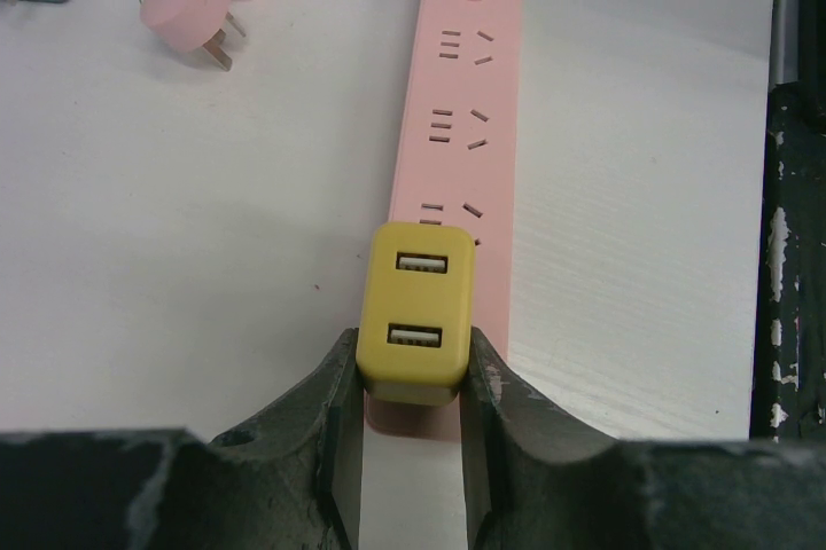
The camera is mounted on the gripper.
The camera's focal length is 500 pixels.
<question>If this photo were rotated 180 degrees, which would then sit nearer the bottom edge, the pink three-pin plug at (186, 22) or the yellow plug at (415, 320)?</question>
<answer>the pink three-pin plug</answer>
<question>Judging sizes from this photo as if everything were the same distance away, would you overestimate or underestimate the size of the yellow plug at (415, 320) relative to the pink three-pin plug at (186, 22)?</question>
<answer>overestimate</answer>
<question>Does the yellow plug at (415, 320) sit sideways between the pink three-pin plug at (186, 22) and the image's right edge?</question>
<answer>yes</answer>
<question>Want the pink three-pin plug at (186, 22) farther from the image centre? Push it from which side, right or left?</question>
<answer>right</answer>
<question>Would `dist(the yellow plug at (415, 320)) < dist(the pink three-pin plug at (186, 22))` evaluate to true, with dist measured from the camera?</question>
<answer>yes</answer>
